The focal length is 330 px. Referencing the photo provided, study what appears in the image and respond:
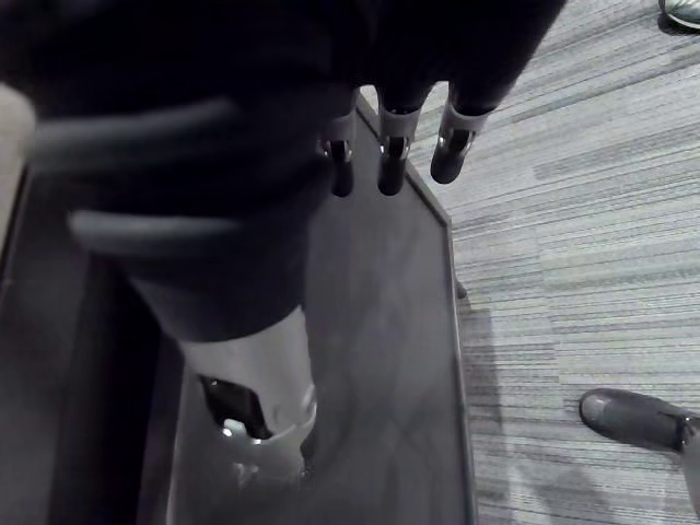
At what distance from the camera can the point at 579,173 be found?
61.3cm

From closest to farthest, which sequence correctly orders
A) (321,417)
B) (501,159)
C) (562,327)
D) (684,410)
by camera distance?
(321,417)
(684,410)
(562,327)
(501,159)

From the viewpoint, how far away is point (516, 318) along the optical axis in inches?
24.10

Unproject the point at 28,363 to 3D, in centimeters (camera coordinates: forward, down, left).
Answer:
(6.1, 1.7, 5.9)

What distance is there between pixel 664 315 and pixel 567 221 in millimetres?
210

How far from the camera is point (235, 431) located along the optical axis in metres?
0.072

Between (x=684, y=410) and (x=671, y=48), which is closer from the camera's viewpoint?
(x=684, y=410)

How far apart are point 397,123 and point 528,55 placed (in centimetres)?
6.0

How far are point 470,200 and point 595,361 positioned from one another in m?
0.375

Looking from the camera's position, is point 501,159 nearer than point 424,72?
No

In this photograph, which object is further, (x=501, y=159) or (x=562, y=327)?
(x=501, y=159)

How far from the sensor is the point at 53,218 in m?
0.066

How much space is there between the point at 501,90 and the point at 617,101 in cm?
77.1

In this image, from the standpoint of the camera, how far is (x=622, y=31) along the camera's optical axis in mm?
632

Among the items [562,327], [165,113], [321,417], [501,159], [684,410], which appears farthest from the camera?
[501,159]

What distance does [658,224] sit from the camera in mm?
532

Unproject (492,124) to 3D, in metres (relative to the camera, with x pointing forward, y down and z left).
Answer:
(0.722, -0.331, -0.334)

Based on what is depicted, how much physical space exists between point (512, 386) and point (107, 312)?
0.660m

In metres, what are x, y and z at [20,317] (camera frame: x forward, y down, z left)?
(0.061, 0.008, 0.060)

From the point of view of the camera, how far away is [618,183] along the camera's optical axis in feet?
1.893

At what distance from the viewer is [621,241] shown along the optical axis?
1.817 ft

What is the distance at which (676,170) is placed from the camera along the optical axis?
0.538 meters

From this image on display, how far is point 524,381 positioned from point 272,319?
2.128 ft
